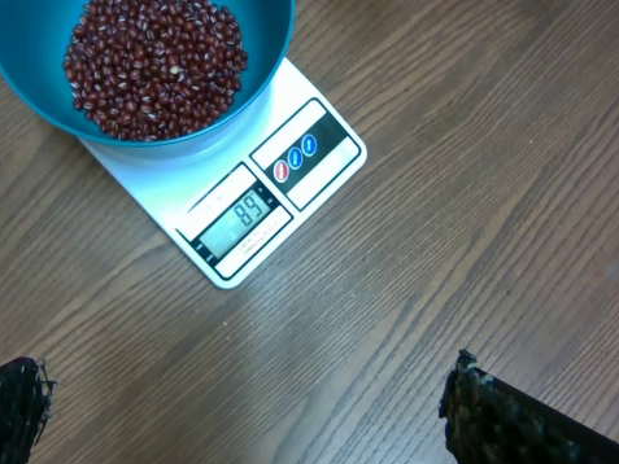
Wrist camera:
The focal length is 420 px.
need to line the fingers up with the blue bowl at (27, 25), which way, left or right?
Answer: left
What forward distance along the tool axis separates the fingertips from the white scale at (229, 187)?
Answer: Close to 21.2 cm.
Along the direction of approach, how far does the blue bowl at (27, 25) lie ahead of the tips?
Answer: 20.6 cm along the approach axis.
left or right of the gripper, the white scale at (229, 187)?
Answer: The white scale at (229, 187)? left.
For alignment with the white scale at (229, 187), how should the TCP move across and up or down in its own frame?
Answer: Move 1.4 cm left and 2.9 cm down.
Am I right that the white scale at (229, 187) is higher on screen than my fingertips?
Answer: Yes.
